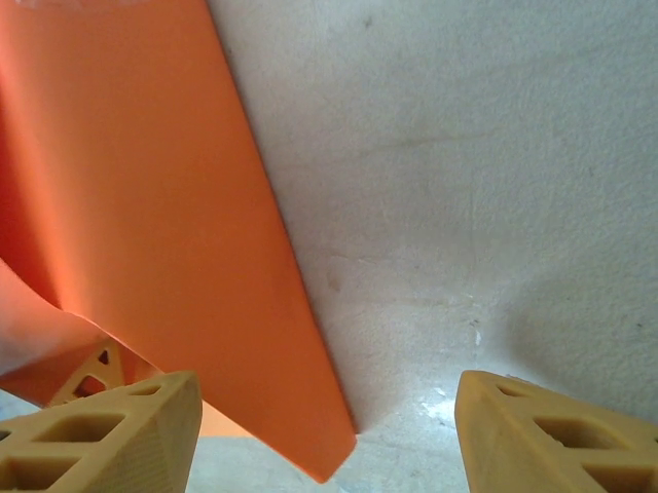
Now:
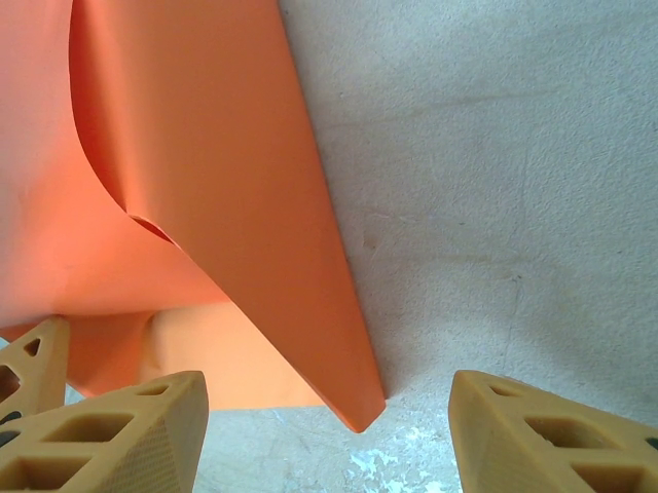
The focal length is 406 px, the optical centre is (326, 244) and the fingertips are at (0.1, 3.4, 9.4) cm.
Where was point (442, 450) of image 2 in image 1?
[422, 485]
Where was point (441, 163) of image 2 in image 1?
[391, 206]
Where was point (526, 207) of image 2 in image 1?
[477, 252]
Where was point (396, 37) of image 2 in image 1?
[335, 77]
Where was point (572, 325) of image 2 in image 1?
[530, 369]
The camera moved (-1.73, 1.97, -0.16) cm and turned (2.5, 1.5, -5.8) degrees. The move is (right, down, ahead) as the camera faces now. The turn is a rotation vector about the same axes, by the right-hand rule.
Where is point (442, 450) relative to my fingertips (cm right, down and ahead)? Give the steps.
In image 1: (422, 485)
Lens distortion: small
With the camera's turn undone = (422, 485) rotated by (-2.5, -1.5, 5.8) degrees = (387, 516)
Parallax in y = 516 - 450 = 66 px
Pixels from centre = 516 - 244 = 272 px
Depth = (focal length * move down - pixels from centre * move ahead) / parallax = (406 * 1.97 - 272 * (-0.16)) / 66 = (799.82 - (-43.52)) / 66 = 843.34 / 66 = 12.8 cm
Right of the camera = (x - centre x) * depth / focal length = (442 - 326) * 12.8 / 406 = 3.7 cm
Down from the camera = (y - centre y) * depth / focal length = (450 - 244) * 12.8 / 406 = 6.5 cm
From the fingertips = (right, down, depth) - fingertips = (3.7, 6.5, 12.8) - (0.1, 3.4, 9.4) = (3.6, 3.1, 3.4) cm
Between the fingers? no
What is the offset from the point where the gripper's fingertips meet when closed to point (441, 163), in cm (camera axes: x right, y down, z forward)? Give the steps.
In image 1: (391, 206)
Lens distortion: small
With the camera's turn undone = (391, 206) rotated by (-2.5, -1.5, 5.8) degrees = (383, 230)
Parallax in y = 230 - 163 = 67 px
Pixels from centre = 230 - 244 = -14 px
Depth = (focal length * move down - pixels from centre * move ahead) / parallax = (406 * 1.97 - (-14) * (-0.16)) / 67 = (799.82 - 2.24) / 67 = 797.58 / 67 = 11.9 cm
Right of the camera = (x - centre x) * depth / focal length = (441 - 326) * 11.9 / 406 = 3.4 cm
Down from the camera = (y - centre y) * depth / focal length = (163 - 244) * 11.9 / 406 = -2.4 cm
From the fingertips = (right, down, depth) - fingertips = (3.4, -2.4, 11.9) - (0.1, 3.4, 9.4) = (3.3, -5.8, 2.5) cm
Between the fingers? no
